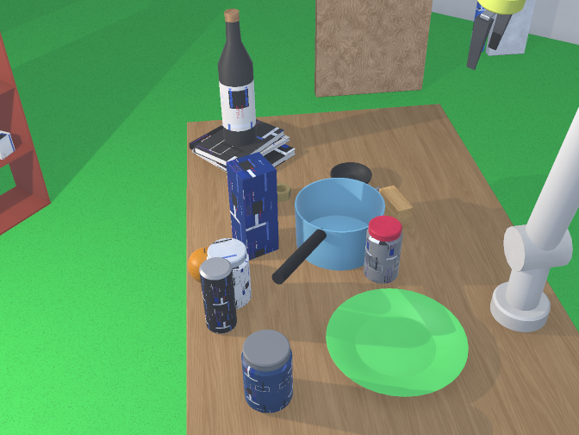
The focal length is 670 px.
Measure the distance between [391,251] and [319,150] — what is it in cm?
47.5

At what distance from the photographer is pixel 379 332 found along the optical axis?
1127 millimetres

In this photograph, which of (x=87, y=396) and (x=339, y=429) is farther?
(x=87, y=396)

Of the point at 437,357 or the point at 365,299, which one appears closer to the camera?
the point at 437,357

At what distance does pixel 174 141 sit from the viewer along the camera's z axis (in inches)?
112.93

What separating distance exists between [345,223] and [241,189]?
10.79 inches

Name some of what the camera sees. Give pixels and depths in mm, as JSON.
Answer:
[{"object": "bowl", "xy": [351, 172], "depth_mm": 1489}, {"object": "nut", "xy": [283, 192], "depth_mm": 1416}, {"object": "box", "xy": [253, 204], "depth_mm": 1203}, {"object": "pot", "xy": [334, 214], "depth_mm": 1376}]

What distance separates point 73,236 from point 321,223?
1327 millimetres

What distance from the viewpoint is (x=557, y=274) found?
2198 mm

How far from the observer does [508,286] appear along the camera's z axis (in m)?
1.124

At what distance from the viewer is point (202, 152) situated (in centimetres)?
151.7

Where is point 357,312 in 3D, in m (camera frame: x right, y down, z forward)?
(0.118, 0.163, 1.154)

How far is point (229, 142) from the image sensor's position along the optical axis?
1.524 meters

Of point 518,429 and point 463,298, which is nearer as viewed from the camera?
point 518,429

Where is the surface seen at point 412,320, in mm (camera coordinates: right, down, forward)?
(211, 177, 1147)

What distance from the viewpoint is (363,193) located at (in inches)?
52.07

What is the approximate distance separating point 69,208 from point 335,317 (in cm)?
166.0

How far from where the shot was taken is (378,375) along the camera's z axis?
105.3 cm
